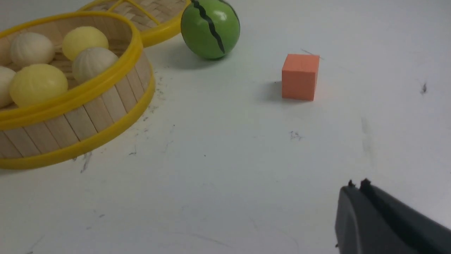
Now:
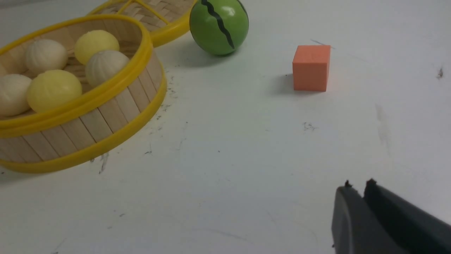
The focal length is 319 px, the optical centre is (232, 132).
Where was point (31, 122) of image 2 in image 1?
[13, 117]
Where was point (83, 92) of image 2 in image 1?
[68, 88]
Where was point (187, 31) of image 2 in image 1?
[178, 33]
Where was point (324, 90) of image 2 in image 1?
[311, 99]
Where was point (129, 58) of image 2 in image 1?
[118, 56]
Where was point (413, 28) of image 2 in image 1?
[400, 43]
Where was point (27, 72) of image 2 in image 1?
[11, 65]
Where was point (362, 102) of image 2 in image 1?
[348, 113]
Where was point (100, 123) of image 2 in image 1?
[85, 121]
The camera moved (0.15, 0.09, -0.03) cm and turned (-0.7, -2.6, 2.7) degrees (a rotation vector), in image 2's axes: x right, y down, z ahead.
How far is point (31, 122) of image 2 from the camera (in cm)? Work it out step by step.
In image 1: (13, 117)
Lens distortion: small
With the camera's turn undone = (13, 117) rotated by (0.7, 2.6, -2.7) degrees = (33, 123)
Disparity in x = 33 - 31 = 2 px, too small to triangulate
Depth ≈ 28.5 cm
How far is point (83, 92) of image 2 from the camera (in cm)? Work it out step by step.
In image 1: (68, 88)
Lens distortion: small
With the camera's turn undone = (68, 88) rotated by (0.7, 2.6, -2.7) degrees = (84, 92)
Disparity in x = 84 - 83 = 1 px, too small to triangulate
Depth ≈ 36.6 cm
